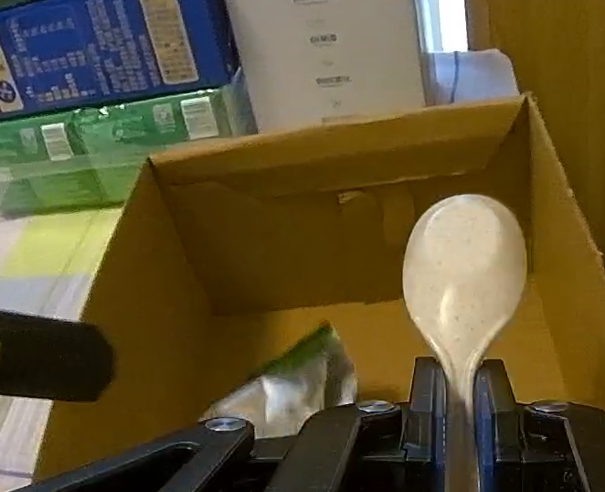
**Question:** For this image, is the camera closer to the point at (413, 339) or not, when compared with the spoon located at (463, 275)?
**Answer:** no

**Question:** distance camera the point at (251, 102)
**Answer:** 50.9 cm

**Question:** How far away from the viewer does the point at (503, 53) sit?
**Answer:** 62.9 cm

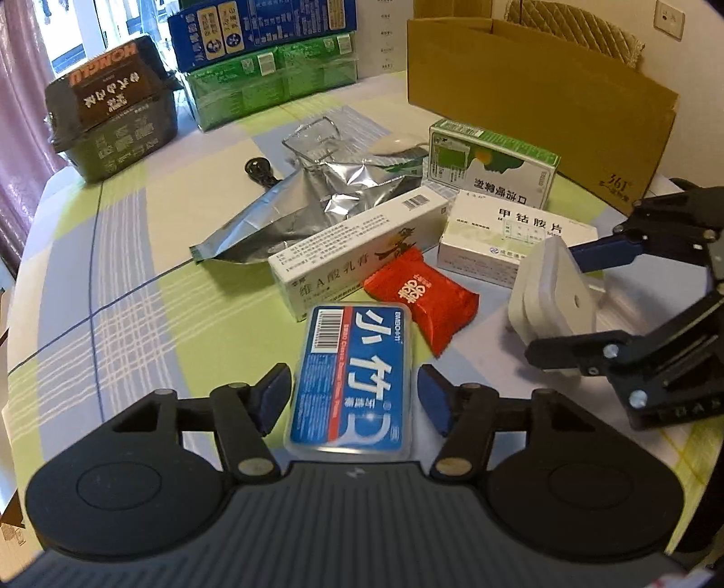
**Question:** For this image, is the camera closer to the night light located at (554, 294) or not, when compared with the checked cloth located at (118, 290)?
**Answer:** yes

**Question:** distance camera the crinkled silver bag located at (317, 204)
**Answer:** 23.8 cm

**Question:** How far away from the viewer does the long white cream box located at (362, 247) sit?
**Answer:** 20.1 cm

